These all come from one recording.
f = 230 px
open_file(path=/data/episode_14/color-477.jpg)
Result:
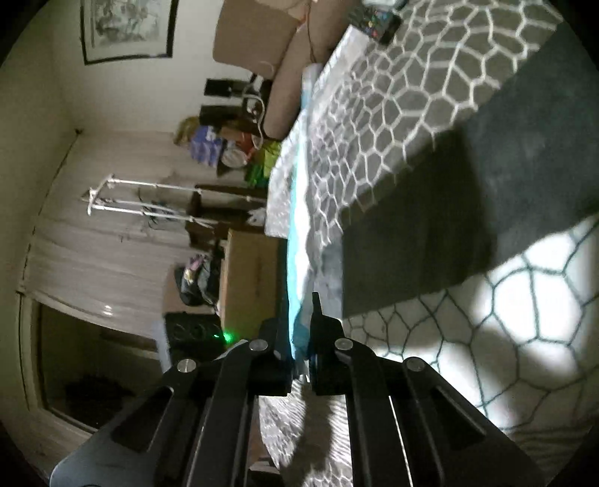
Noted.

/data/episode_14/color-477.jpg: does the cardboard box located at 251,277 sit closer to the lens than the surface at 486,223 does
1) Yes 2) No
2)

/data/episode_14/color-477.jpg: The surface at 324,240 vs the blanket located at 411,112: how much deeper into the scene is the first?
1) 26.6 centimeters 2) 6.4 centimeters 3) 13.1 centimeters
3)

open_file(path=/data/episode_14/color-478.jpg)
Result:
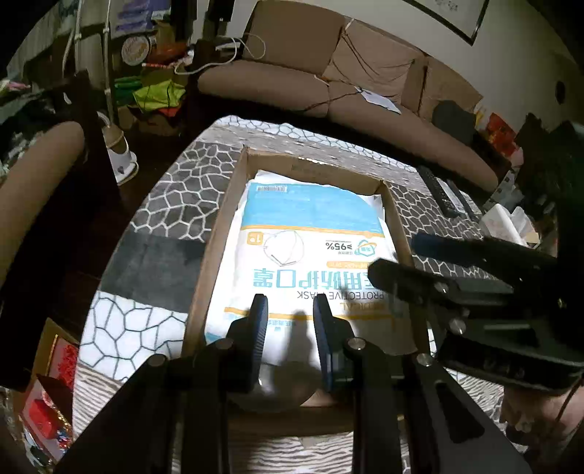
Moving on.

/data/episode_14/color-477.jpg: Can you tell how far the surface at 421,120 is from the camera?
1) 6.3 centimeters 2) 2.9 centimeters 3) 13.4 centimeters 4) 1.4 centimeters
3)

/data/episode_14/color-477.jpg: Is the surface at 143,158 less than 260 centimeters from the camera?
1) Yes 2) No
1)

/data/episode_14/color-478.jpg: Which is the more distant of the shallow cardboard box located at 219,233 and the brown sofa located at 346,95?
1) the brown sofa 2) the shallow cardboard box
1)

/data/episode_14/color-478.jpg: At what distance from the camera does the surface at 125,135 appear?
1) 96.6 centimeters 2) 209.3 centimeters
1)

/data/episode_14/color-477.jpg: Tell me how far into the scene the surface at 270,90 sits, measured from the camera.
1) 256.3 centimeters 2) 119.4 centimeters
2)

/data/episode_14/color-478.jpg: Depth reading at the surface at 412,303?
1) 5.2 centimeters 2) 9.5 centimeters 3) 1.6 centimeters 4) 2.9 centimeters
2)

